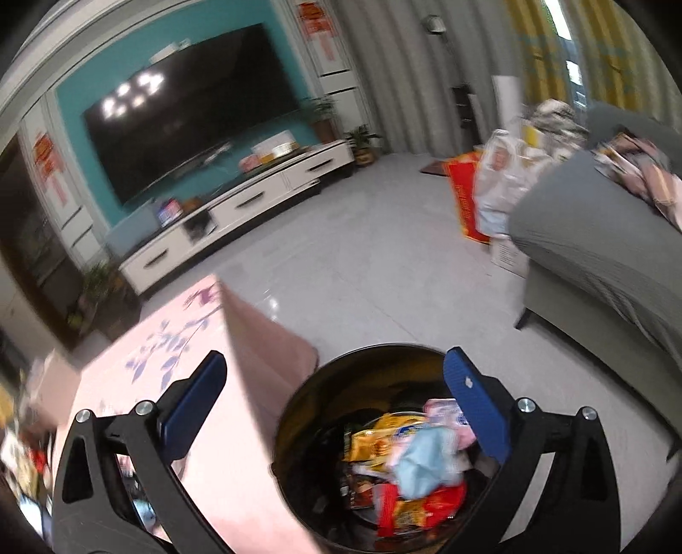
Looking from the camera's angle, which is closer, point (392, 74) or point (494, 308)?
point (494, 308)

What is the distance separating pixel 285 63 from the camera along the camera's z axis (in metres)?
1.643

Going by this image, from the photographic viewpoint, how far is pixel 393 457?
220mm

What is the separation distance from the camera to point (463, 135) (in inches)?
62.71

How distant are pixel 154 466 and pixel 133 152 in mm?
2226

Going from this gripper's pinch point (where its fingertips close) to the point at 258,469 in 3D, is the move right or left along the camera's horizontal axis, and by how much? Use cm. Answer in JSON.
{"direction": "left", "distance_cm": 8.3}

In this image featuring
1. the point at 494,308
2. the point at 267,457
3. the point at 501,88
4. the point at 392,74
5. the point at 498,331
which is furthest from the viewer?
the point at 392,74

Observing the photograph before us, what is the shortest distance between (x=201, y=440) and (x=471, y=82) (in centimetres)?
202.0

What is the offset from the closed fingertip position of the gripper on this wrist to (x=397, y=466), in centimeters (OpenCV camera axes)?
(5.7, 15.3, 7.8)

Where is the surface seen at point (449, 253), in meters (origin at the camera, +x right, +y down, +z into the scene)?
(0.448, -0.095, 0.998)

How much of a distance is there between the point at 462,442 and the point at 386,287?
78.2 centimetres

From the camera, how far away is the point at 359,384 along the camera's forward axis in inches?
12.00

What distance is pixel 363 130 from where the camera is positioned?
2.196 m

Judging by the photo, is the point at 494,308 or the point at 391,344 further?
the point at 494,308

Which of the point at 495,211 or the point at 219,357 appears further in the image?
the point at 495,211

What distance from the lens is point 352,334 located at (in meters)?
0.849

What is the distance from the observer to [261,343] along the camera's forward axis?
55.5cm

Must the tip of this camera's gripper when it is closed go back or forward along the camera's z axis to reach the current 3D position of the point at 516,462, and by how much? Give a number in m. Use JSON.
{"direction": "back", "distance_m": 0.088}

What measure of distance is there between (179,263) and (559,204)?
6.798 feet

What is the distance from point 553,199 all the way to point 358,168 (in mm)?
2036

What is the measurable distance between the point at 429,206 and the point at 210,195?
148.7cm

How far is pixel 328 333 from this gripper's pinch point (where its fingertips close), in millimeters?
775

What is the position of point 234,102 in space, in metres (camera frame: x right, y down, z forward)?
(-0.812, -1.363, 1.594)

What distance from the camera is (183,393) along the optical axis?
72 millimetres

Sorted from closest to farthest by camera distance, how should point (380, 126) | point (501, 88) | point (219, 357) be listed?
point (219, 357)
point (501, 88)
point (380, 126)

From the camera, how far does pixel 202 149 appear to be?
1.648 meters

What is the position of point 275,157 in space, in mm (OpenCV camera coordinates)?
(-507, -955, 1910)
